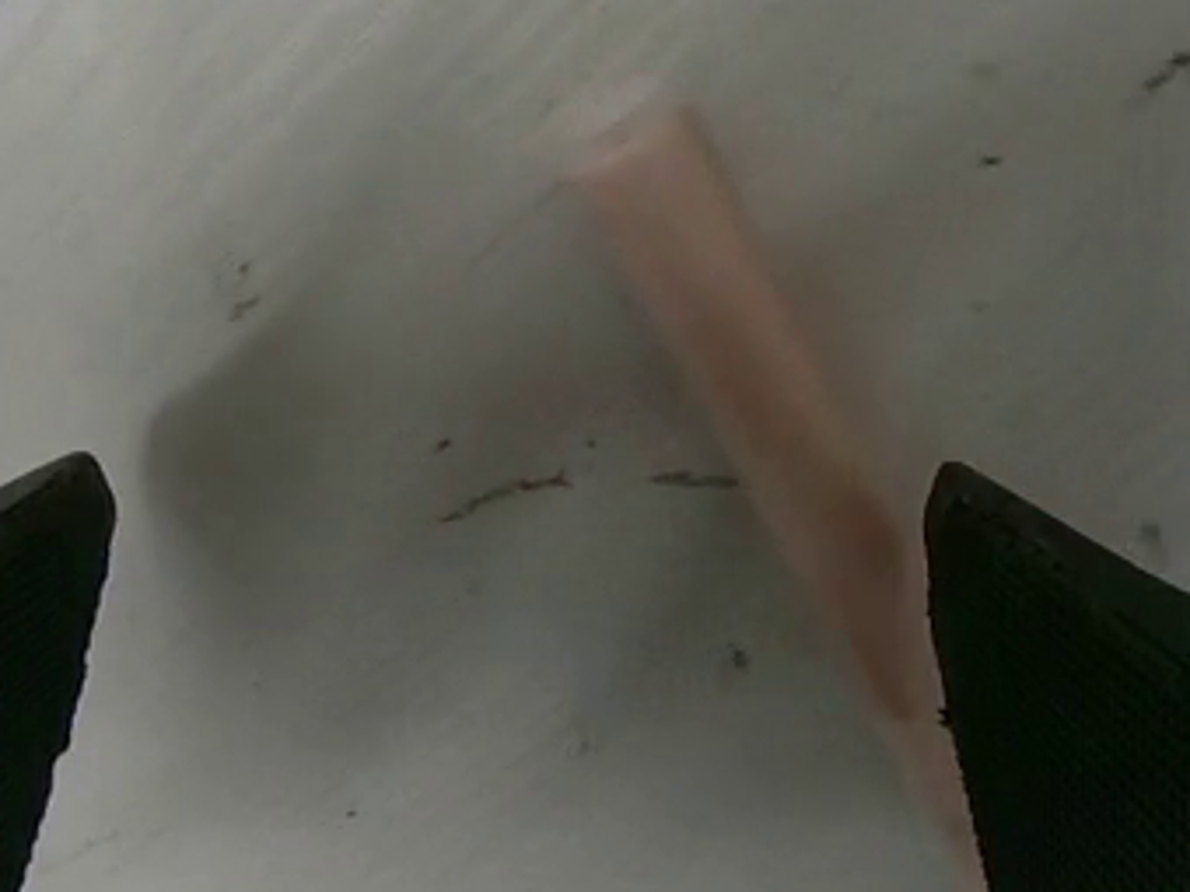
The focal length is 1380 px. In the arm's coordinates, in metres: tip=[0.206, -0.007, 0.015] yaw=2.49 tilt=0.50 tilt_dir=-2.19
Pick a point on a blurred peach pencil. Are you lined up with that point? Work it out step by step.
Blurred peach pencil: pixel (743, 376)
Going straight down, the gripper lands at: (517, 462)
Error right in the image ~ 0.026 m
Error up in the image ~ 0.011 m
Image right, in the arm's axes = (cos(yaw), sin(yaw)) = (cos(2.49), sin(2.49)) = (-0.795, 0.606)
Image up, in the arm's axes = (-sin(yaw), cos(yaw)) = (-0.606, -0.795)
Move = error right * image right + error up * image up = 0.026 * (-0.795, 0.606) + 0.011 * (-0.606, -0.795) = (-0.027, 0.007) m
Goal = tip + move = (0.206, -0.007) + (-0.027, 0.007) = (0.179, 0.000) m
Distance to move = sqrt((-0.027)**2 + 0.007**2) = 0.028 m
Lined up (within 0.02 m)? 0.028 >= 0.02, so no
